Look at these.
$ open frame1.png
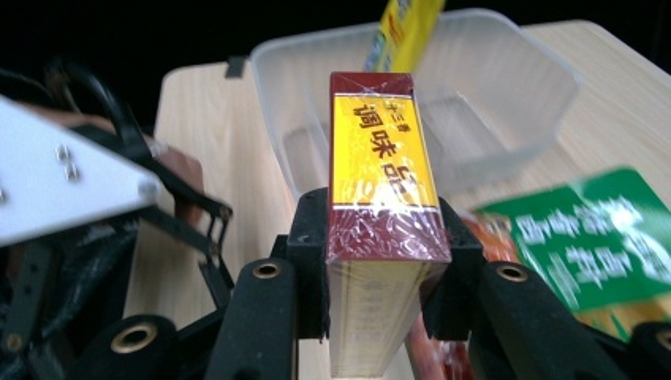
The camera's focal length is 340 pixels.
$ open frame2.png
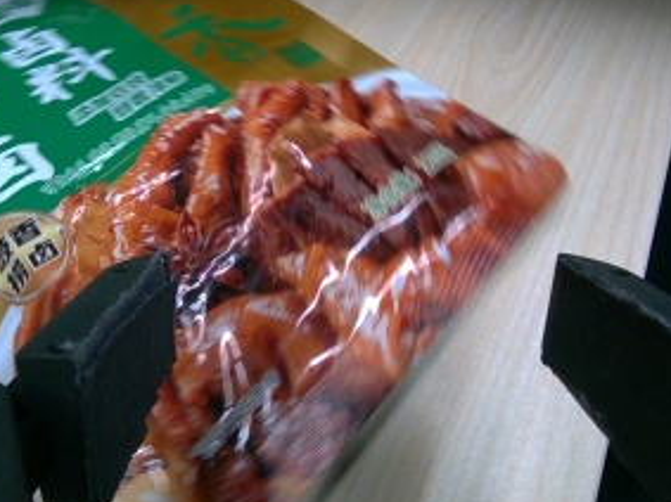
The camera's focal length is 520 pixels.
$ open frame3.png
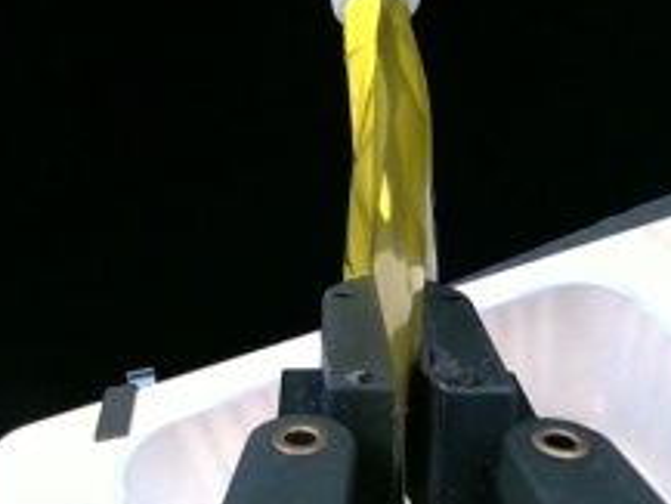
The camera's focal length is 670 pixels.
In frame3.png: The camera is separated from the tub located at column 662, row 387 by twenty-nine centimetres.
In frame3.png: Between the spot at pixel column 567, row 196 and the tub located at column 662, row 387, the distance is seventy-eight centimetres.
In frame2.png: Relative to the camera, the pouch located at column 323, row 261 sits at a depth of fifteen centimetres.
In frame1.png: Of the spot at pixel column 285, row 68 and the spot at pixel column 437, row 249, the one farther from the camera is the spot at pixel column 285, row 68.
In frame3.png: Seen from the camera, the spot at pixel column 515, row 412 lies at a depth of eight centimetres.
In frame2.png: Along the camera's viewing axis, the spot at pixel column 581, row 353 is nine centimetres out.
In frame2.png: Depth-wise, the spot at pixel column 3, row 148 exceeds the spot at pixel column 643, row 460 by eight centimetres.
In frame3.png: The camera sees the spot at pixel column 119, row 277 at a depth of eighty-eight centimetres.
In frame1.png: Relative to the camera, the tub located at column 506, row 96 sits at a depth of thirty-three centimetres.
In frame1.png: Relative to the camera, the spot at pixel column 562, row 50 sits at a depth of forty-five centimetres.
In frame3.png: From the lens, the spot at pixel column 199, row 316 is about ninety-four centimetres away.
